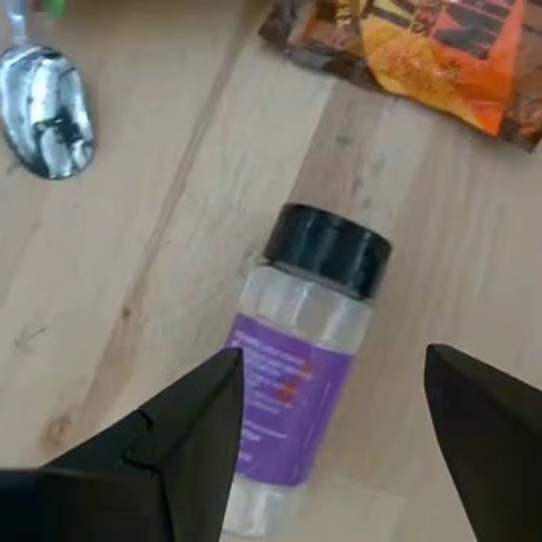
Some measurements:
> I need the approach-axis distance from the fingertips to the spoon. Answer in metres. Return JSON.
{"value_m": 0.108}
> Say whether the arm needs to shift left or right to align with the spoon. Return JSON.
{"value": "left"}
> In the end effector frame, what up/down move lines me up with the spoon? Answer in metres. Return JSON. Count up as positive.
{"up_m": 0.056}
